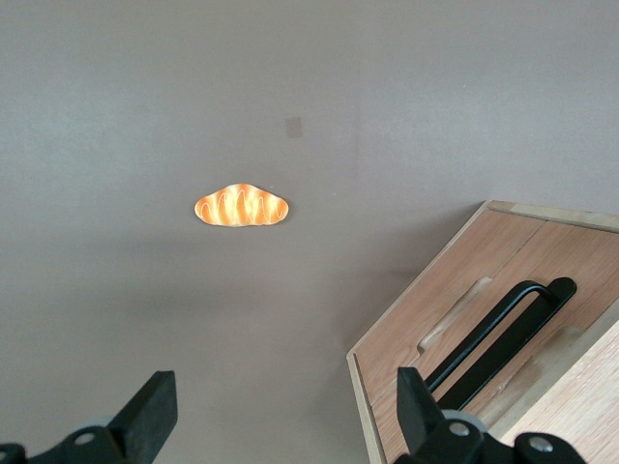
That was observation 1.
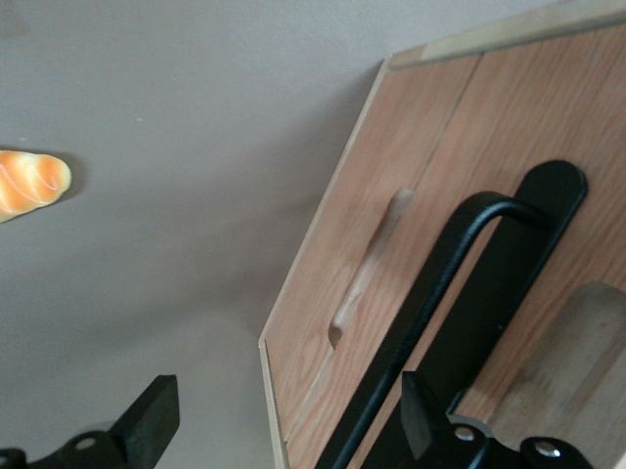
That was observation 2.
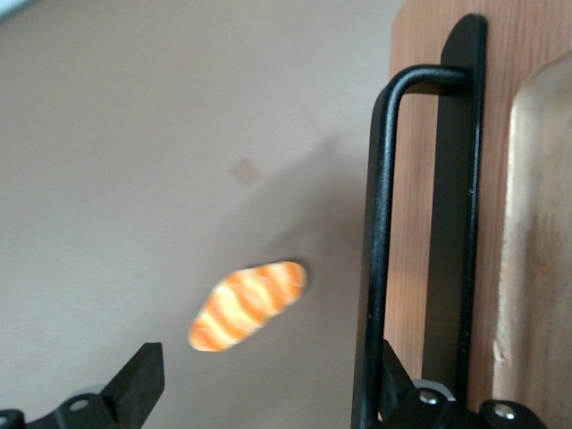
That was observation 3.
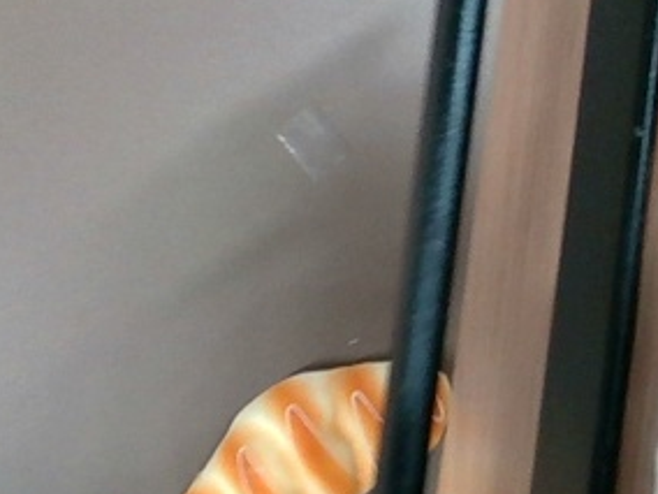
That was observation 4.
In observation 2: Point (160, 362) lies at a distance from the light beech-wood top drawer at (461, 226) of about 40.1cm.
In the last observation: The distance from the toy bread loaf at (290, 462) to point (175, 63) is 19.2cm.
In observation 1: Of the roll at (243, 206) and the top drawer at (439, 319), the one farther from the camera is the roll.
